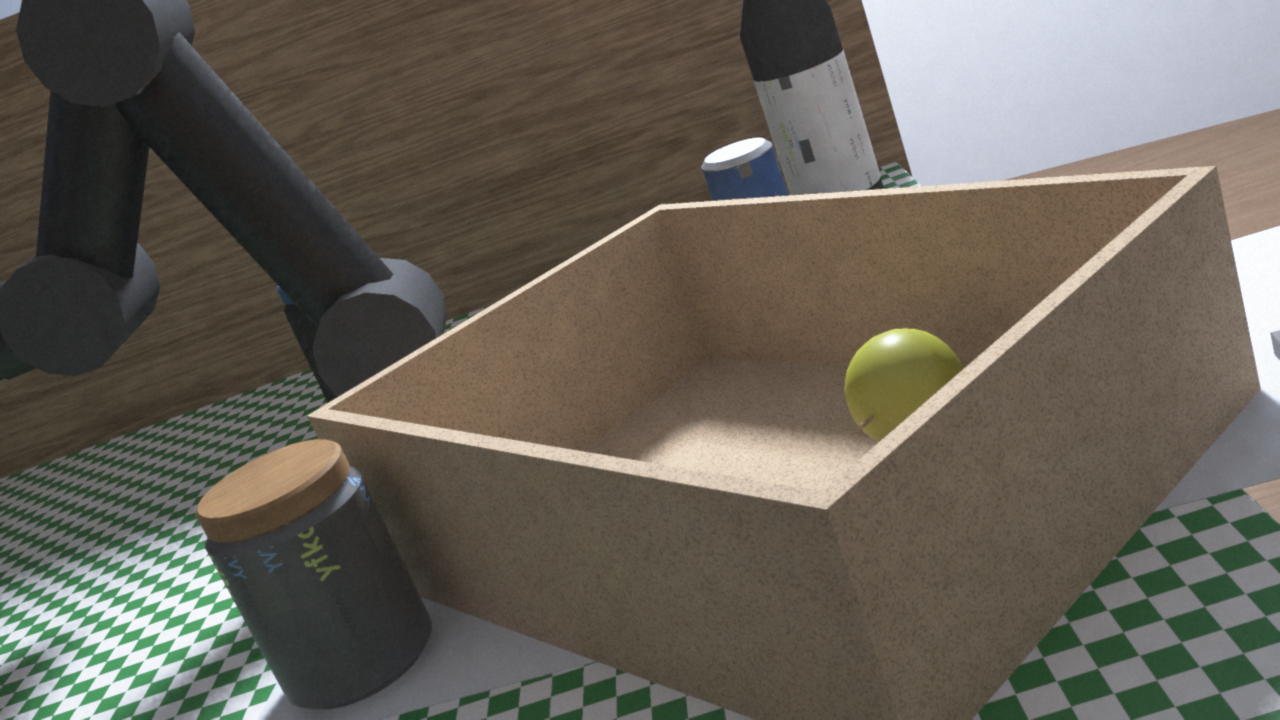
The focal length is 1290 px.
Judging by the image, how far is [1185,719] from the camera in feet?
1.514

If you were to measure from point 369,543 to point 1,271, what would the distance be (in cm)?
79.3

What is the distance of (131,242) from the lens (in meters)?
0.892

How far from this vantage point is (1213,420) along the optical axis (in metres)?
0.614

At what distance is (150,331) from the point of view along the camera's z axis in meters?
1.289

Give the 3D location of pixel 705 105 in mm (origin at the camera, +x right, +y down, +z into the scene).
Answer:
(62, -242, 1226)

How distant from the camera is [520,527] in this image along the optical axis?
61.7cm

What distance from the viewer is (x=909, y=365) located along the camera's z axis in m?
0.671

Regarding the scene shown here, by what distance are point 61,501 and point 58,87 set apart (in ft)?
1.725

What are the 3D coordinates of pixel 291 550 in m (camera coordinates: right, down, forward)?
(-0.172, 0.094, 0.637)

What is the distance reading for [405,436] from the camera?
66.1 cm

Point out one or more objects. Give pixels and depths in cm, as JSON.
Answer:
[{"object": "jar", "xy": [315, 574], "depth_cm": 64.3}]

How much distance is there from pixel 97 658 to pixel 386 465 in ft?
0.966

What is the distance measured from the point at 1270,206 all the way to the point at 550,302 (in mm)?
1986

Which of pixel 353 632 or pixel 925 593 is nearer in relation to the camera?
pixel 925 593

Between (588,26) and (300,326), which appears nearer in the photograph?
(300,326)

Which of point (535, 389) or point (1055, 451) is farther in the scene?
point (535, 389)

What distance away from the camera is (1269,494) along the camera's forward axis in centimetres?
159.4
